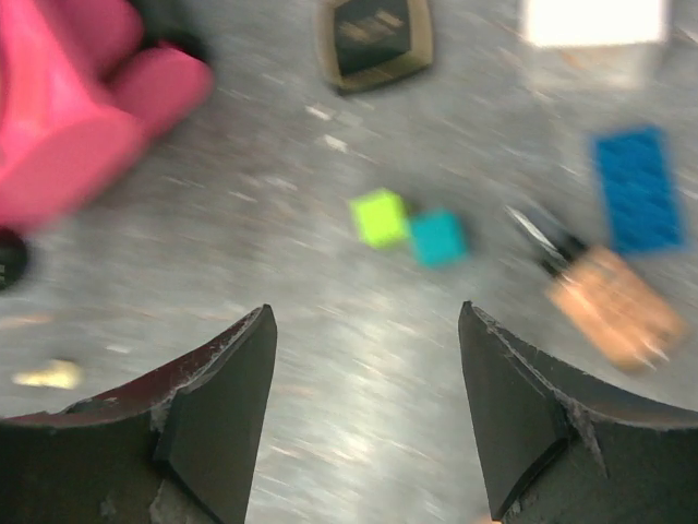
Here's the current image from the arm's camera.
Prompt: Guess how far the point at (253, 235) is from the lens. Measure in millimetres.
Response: Close to 322 mm.

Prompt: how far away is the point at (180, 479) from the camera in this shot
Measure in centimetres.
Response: About 7.5 cm.

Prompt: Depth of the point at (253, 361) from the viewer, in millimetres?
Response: I'd say 120 mm.

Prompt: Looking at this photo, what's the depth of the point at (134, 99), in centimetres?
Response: Looks like 31.3 cm.

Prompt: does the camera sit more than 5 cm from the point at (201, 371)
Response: Yes.

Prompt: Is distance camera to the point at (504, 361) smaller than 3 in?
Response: No.

